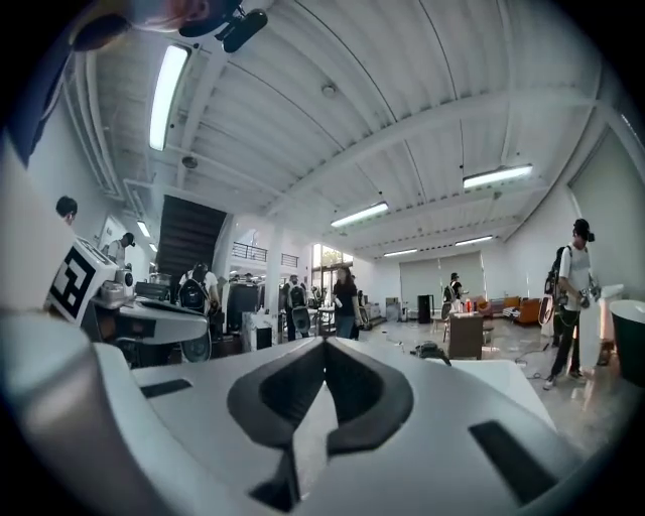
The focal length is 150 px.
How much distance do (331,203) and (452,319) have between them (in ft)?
9.738

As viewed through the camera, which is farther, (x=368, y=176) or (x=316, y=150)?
(x=368, y=176)

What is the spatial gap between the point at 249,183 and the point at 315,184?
3.913 ft

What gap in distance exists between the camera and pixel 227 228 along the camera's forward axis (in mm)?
2968

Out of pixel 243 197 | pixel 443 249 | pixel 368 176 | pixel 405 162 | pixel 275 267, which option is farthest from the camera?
pixel 443 249

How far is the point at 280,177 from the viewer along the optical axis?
7.356ft

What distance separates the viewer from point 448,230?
3.761m

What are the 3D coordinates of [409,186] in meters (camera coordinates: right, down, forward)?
(1.524, -1.339, 2.340)

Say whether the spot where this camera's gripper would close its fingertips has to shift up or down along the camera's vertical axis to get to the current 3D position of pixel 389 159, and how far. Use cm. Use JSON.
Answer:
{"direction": "up", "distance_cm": 151.0}

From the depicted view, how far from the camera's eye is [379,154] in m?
1.763

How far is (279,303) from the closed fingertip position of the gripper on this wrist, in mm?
3423

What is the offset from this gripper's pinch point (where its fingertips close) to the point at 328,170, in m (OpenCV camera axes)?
(0.063, -1.308, 1.800)

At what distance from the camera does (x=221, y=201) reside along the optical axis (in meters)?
2.370

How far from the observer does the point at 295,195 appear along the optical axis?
7.883 feet

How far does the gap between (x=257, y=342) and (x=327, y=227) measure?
10.497ft

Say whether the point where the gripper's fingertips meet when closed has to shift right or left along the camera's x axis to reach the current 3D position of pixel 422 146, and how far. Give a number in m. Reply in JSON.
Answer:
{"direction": "right", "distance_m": 1.309}

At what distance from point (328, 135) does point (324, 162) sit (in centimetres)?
45.2

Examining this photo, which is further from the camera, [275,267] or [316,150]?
[275,267]

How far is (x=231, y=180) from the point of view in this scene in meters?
2.177

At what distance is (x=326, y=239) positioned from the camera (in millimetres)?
4485

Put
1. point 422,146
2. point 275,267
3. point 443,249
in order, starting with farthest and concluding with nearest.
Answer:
point 443,249
point 275,267
point 422,146

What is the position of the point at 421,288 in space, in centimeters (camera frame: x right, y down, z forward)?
(329.9, 90.1, 458.9)

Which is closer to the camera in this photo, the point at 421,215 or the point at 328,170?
the point at 328,170

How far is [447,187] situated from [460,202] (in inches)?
17.73

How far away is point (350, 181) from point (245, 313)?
2920mm

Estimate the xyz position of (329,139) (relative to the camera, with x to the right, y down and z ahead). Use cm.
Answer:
(6.3, -151.8, 158.5)

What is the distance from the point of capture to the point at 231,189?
7.892 ft
